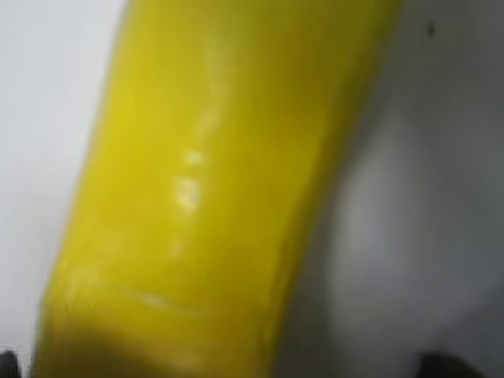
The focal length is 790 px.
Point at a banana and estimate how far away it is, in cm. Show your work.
Position in the image: (264, 7)
Edge pixels: (77, 192), (306, 241)
Apparent size = sqrt((306 - 77)^2 + (241 - 192)^2) = 234 px
Actual size: about 3.0 cm
Distance from the camera = focal length * actual size / apparent size = 790 * 3.0 / 234 = 10.1 cm
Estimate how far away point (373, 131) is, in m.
0.106
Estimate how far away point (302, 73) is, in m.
0.094
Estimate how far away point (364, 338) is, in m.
0.113
